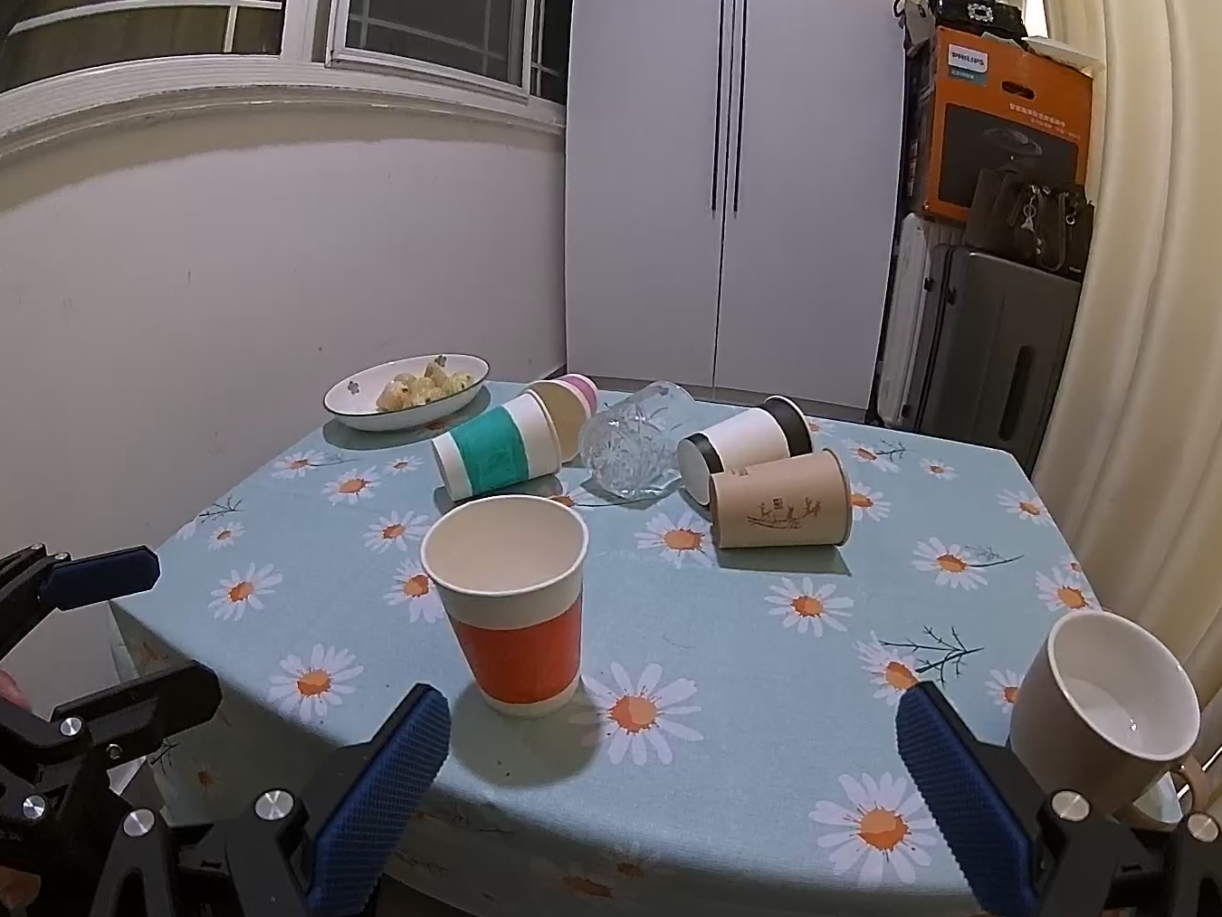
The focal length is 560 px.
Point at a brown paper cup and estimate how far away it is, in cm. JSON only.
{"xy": [781, 499], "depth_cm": 35.3}
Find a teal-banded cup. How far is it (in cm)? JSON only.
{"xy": [498, 455], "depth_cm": 40.8}
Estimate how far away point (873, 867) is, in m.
0.195
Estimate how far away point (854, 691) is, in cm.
28.2
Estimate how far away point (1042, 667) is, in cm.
20.9
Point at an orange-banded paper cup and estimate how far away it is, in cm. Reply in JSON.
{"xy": [514, 607], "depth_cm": 21.1}
